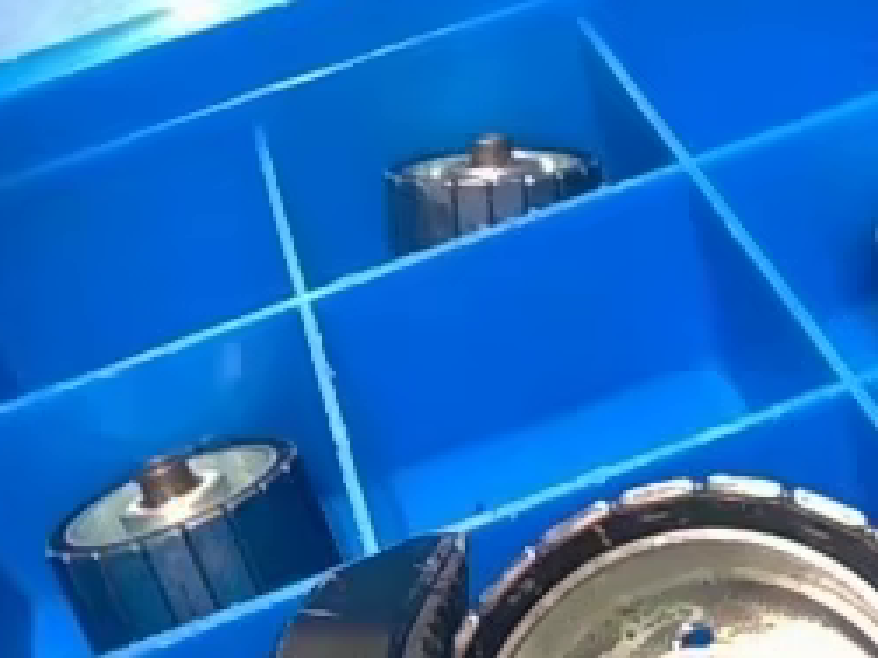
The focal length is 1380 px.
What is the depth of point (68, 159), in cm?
20.8
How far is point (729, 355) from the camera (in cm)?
19.4
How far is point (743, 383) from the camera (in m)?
0.193
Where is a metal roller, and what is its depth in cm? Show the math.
Pixel: (208, 530)
Opposite edges: (60, 584), (308, 488)
Span in the image = sqrt((308 - 60)^2 + (584 - 488)^2) = 266 px
Real span: about 3.2 cm
Distance = focal length * real span / span in the image = 1380 * 3.2 / 266 = 16.6 cm
